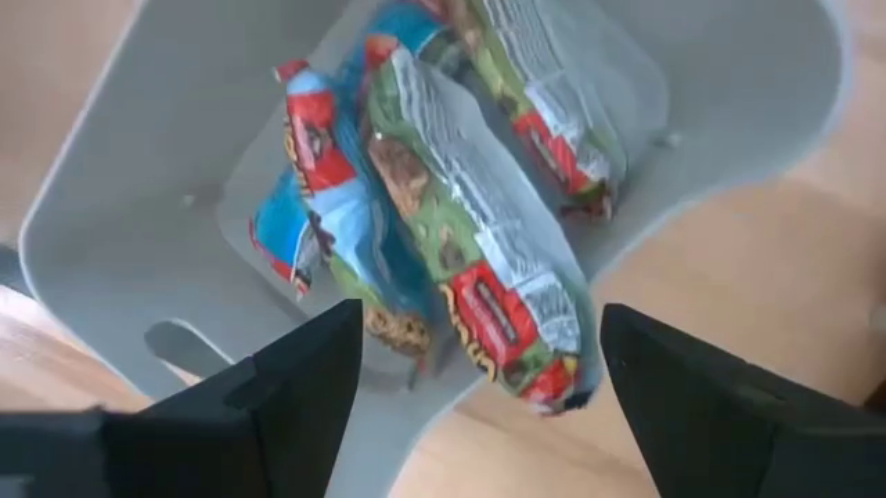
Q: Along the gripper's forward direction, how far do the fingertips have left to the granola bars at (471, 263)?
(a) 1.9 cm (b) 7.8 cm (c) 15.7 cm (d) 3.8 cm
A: a
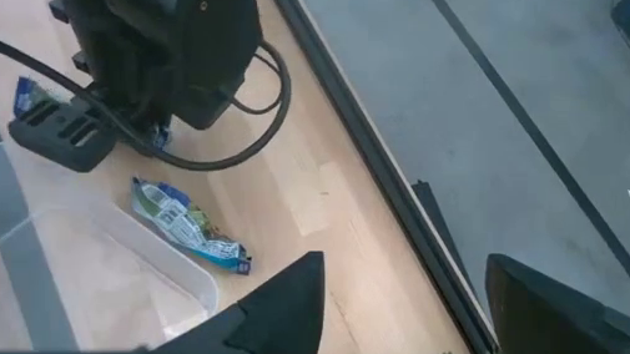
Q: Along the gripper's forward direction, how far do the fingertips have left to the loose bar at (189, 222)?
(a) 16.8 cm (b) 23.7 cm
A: b
